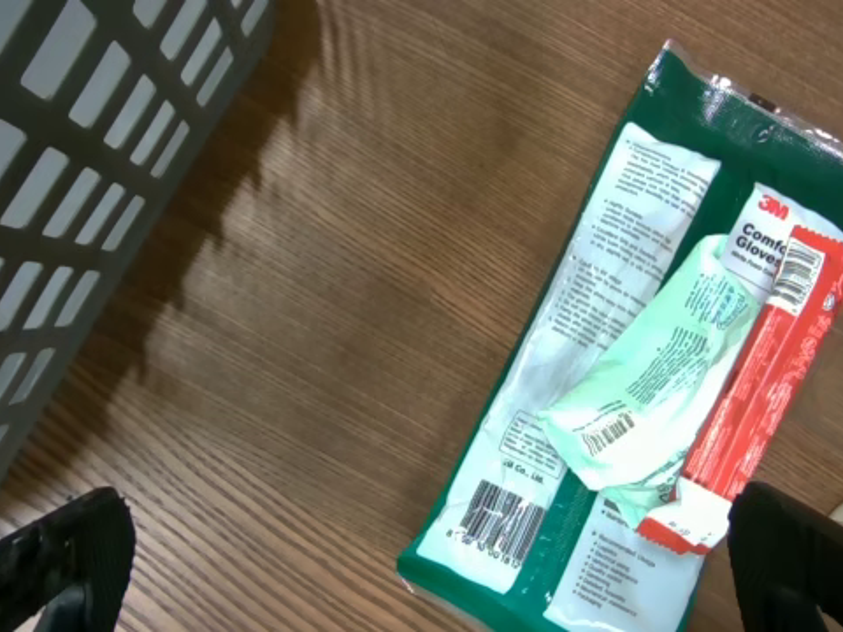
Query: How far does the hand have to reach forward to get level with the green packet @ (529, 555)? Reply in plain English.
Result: Along where the gripper points, the separation between its tips and the green packet @ (529, 555) is 12.2 centimetres.
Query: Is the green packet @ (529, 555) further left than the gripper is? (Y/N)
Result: N
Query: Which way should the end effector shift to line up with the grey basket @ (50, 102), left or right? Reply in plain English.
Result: To bring the tool in line with the grey basket @ (50, 102), nudge it left.
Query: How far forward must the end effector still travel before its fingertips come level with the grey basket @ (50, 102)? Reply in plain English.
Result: Ignoring sideways offset, the grey basket @ (50, 102) is ahead of the fingertips along the approach axis by 10.8 centimetres.
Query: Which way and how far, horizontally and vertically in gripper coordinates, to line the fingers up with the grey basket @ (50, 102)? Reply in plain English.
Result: The alignment correction needed for the grey basket @ (50, 102) in the gripper frame is 11.4 centimetres left and 5.6 centimetres up.
